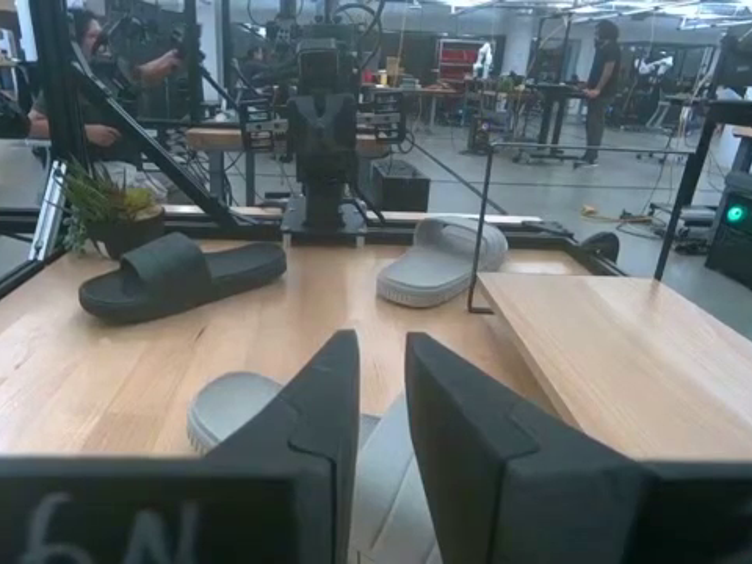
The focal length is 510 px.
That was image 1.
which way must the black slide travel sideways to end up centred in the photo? right
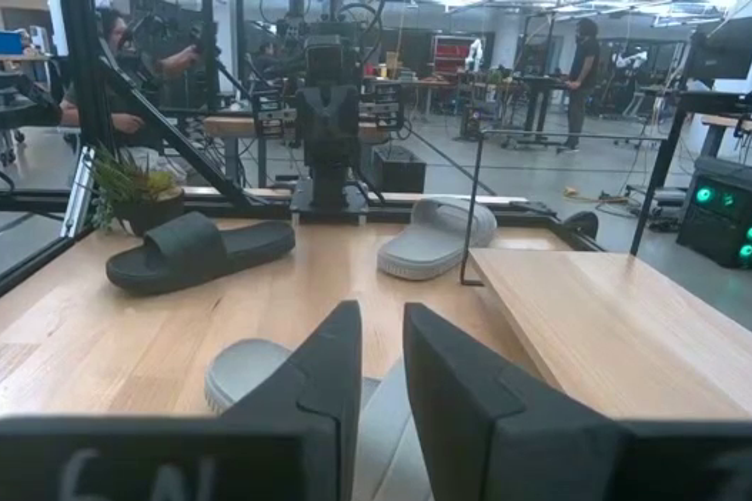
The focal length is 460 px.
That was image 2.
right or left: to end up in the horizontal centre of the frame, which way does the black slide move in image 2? right
